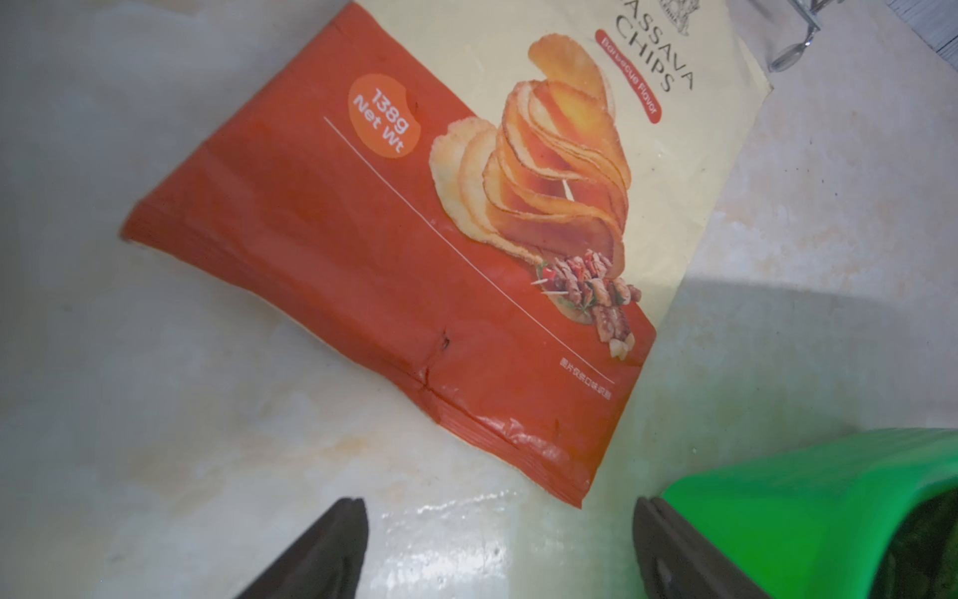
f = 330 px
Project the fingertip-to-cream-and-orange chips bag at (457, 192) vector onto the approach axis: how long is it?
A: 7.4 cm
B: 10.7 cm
A: 7.4 cm
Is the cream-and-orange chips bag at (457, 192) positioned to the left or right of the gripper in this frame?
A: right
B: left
B: left
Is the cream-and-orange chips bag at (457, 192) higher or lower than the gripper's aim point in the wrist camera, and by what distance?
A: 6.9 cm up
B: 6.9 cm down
A: 6.9 cm up
